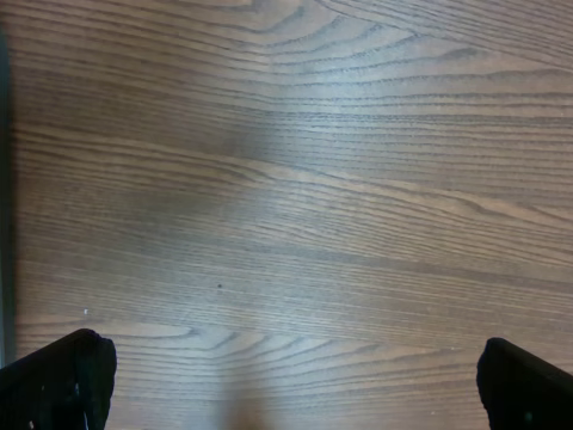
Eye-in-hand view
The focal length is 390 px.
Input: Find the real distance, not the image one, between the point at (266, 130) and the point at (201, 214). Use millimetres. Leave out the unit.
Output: 89
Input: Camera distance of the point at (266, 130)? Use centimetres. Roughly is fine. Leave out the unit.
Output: 31
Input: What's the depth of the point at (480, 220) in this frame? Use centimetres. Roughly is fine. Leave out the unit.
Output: 36
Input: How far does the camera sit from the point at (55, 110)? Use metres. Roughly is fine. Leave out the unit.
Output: 0.29
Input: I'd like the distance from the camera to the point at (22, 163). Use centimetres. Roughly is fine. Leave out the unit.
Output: 30
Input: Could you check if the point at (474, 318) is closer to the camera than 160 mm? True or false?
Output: false
